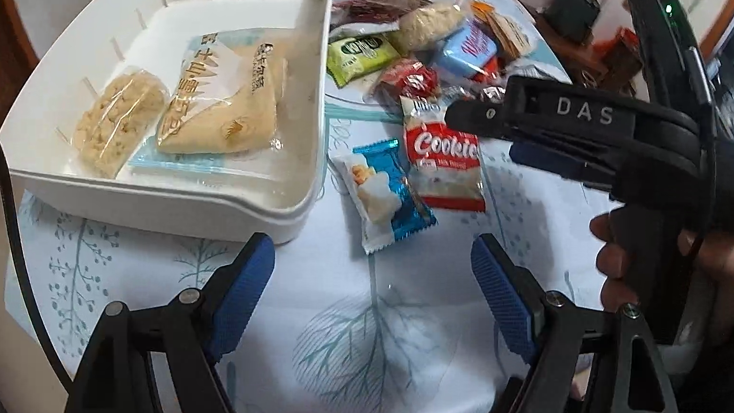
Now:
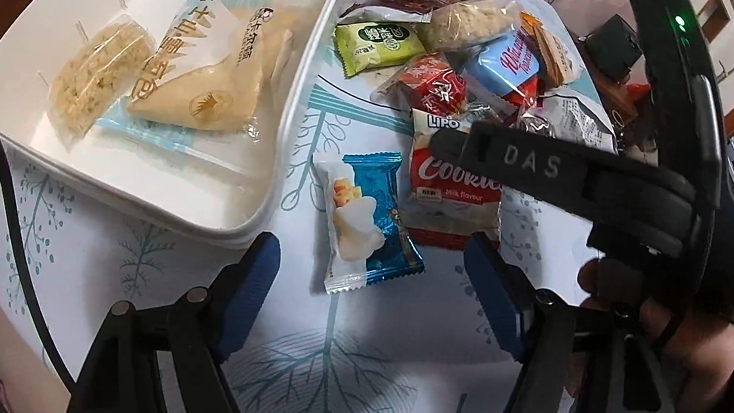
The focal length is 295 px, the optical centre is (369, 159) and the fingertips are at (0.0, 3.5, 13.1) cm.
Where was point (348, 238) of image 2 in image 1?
[373, 206]
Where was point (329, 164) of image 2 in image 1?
[343, 157]
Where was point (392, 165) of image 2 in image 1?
[393, 147]
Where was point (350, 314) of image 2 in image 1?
[387, 270]
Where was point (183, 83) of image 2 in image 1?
[207, 116]
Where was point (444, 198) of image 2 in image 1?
[438, 167]
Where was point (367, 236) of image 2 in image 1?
[388, 200]
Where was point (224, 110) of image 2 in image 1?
[251, 131]
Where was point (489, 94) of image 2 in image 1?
[457, 77]
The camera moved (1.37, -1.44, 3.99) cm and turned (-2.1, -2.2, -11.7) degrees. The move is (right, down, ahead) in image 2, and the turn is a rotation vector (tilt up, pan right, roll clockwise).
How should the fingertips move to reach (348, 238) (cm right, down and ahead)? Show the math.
In image 1: (373, 206)
Lens distortion: small
Without the rotation = (373, 206) rotated by (2.1, 2.2, 11.7) degrees = (376, 196)
Shift in y = 196 - 238 = -42 px
Pixels from centre = 196 - 159 = 37 px
Depth = (focal length · move down - pixels from centre · move ahead) / shift = (295 · (-1.44) - 37 · 3.99) / (-42) = (-424.8 - 147.63) / (-42) = -572.43 / (-42) = 13.6 cm
Right of the camera = (x - centre x) · depth / focal length = (348 - 369) · 13.6 / 295 = -1.0 cm
Down from the camera = (y - centre y) · depth / focal length = (238 - 159) · 13.6 / 295 = 3.6 cm
Offset = (right, down, depth) - fingertips = (-1.0, 3.6, 13.6) - (0.0, 3.5, 13.1) = (-1.0, 0.1, 0.5) cm
Between the fingers? yes
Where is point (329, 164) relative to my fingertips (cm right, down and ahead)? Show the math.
In image 1: (343, 157)
Lens distortion: small
Without the rotation = (343, 157) rotated by (2.1, 2.2, 11.7) degrees = (356, 142)
Shift in x = 356 - 329 = 27 px
Pixels from centre = 356 - 369 = -13 px
Depth = (focal length · move right - pixels from centre · move ahead) / shift = (295 · 1.37 - (-13) · 3.99) / 27 = (404.15 - (-51.87)) / 27 = 456.02 / 27 = 16.9 cm
Right of the camera = (x - centre x) · depth / focal length = (329 - 369) · 16.9 / 295 = -2.3 cm
Down from the camera = (y - centre y) · depth / focal length = (164 - 159) · 16.9 / 295 = 0.3 cm
Offset = (right, down, depth) - fingertips = (-2.3, 0.3, 16.9) - (0.0, 3.5, 13.1) = (-2.3, -3.2, 3.8) cm
Between the fingers? no
